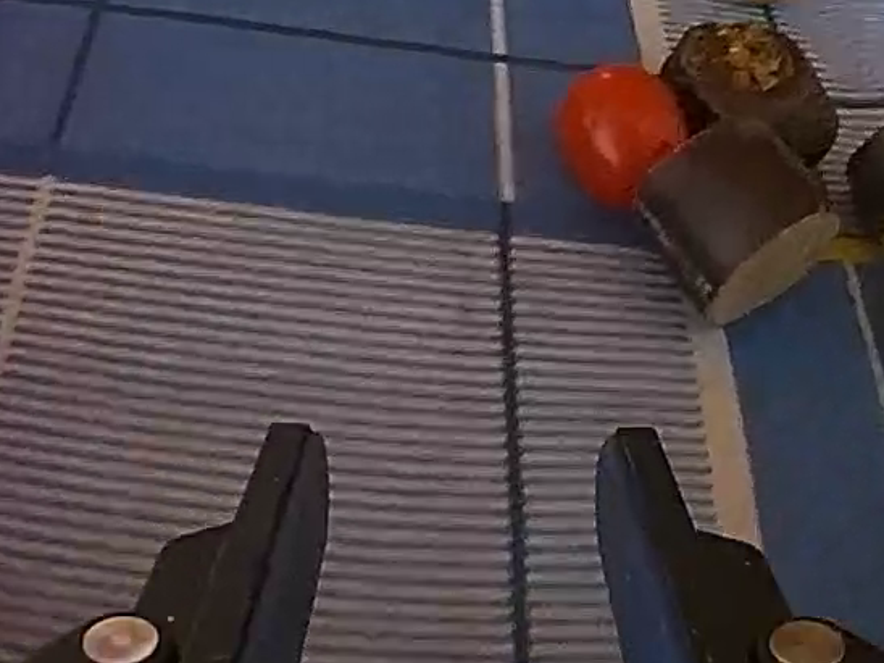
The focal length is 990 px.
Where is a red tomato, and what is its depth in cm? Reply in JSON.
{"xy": [621, 120], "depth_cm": 19.9}
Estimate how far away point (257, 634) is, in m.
0.08
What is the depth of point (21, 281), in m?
0.17
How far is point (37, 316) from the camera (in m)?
0.17
